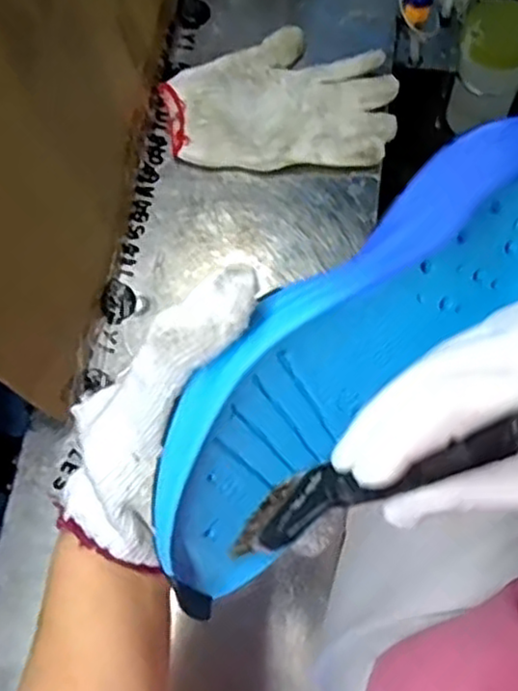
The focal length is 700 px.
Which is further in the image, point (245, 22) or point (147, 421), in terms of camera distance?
point (245, 22)

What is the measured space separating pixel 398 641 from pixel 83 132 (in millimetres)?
390

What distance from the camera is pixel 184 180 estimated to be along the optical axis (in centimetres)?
59.6

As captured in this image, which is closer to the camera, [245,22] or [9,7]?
[9,7]

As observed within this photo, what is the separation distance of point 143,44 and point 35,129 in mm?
194

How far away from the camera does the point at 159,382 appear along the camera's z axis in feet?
0.845

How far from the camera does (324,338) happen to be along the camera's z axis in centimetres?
28.0

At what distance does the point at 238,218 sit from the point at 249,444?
1.095 feet

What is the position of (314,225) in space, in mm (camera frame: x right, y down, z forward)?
(47, -99, 585)

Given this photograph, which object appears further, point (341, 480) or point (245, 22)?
point (245, 22)

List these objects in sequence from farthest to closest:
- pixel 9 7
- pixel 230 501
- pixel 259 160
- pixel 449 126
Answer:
pixel 449 126 > pixel 259 160 > pixel 9 7 > pixel 230 501

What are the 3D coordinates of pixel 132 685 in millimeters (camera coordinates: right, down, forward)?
(-50, 135, 273)

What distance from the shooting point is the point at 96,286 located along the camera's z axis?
543 millimetres

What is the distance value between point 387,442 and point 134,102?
0.432m

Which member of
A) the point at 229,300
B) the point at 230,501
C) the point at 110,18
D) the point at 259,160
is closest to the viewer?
the point at 229,300

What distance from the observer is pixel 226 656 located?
464 mm

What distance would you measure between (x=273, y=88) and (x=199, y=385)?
0.423 meters

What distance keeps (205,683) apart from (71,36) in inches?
16.93

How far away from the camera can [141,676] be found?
0.911 feet

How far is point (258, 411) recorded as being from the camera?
10.92 inches

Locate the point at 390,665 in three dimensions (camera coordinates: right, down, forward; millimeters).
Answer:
(76, 187, 392)

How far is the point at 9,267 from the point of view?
427mm

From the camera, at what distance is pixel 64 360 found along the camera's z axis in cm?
50.6
